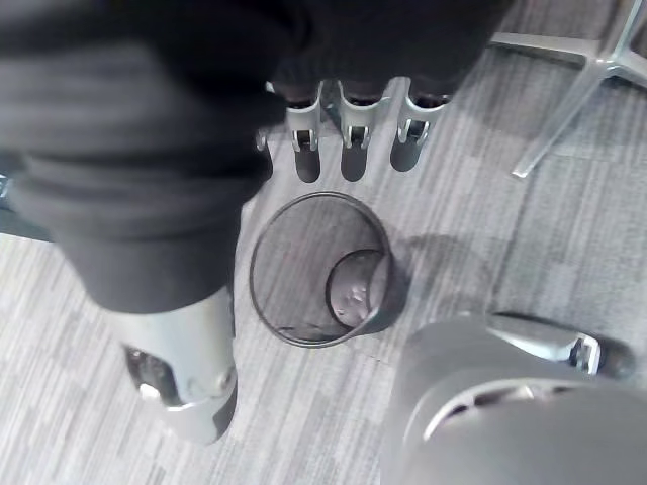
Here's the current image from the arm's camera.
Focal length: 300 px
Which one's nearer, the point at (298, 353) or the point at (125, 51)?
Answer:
The point at (125, 51)
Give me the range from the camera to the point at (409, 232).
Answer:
666 millimeters
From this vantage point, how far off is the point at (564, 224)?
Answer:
548 millimeters
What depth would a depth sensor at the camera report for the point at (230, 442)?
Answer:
717 millimeters
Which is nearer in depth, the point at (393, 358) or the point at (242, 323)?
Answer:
The point at (393, 358)
